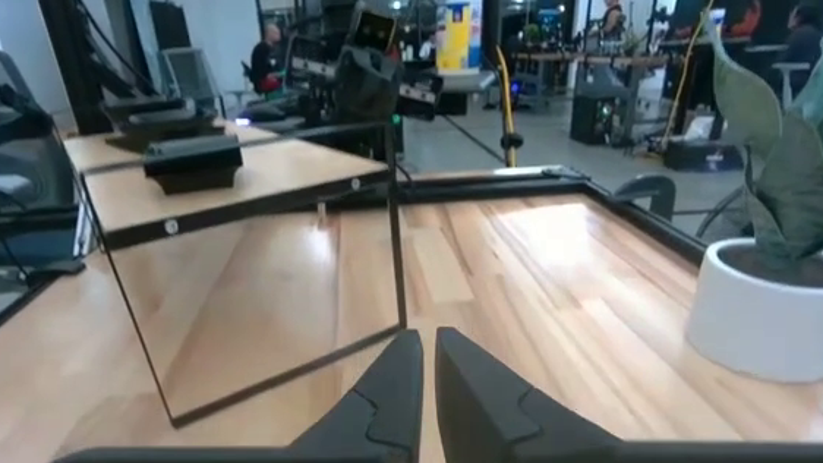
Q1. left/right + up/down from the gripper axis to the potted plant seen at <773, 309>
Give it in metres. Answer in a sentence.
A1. To center the potted plant seen at <773, 309> on the tool axis, the gripper moves 0.255 m right and 0.084 m down.

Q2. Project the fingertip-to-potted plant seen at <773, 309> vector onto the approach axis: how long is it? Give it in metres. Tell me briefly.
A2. The potted plant seen at <773, 309>: 0.196 m.

